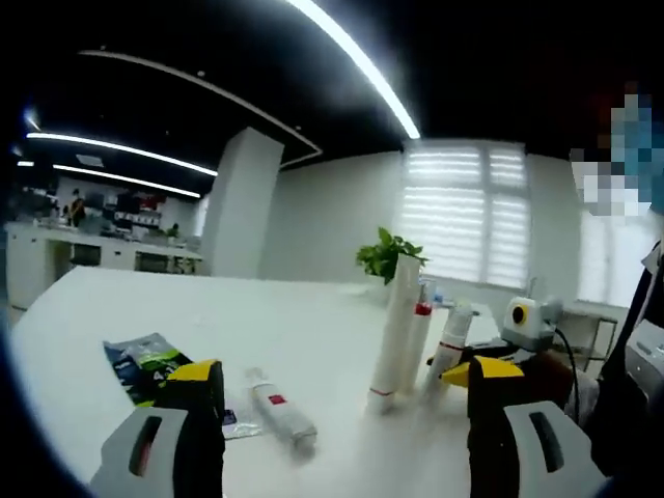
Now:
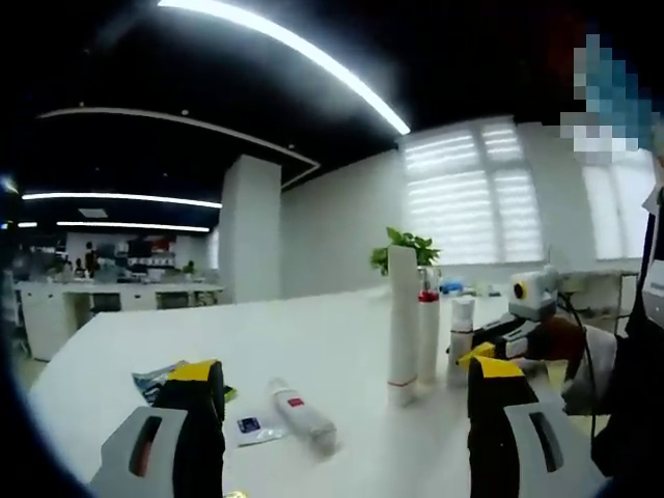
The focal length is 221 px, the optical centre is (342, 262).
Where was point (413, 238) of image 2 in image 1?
[403, 242]
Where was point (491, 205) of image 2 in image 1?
[483, 226]
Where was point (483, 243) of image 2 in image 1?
[469, 260]
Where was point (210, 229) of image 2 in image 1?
[201, 196]
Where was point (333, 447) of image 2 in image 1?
[313, 451]
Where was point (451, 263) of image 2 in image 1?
[435, 274]
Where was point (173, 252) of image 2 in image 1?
[160, 213]
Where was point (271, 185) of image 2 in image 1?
[270, 162]
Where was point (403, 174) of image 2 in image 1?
[402, 177]
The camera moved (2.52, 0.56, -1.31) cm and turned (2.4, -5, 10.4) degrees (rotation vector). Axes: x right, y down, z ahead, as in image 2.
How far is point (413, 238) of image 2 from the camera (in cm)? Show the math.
Match in image 1: (403, 242)
Lens distortion: small
Without the rotation = (403, 242) rotated by (-2.4, 5, -10.4) degrees = (420, 238)
Shift in x = 420 - 413 = 7 px, too small to triangulate
Estimated depth ≈ 112.9 cm
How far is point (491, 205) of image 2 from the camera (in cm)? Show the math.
Match in image 1: (483, 226)
Lens distortion: too large to triangulate
Estimated depth ≈ 197.6 cm
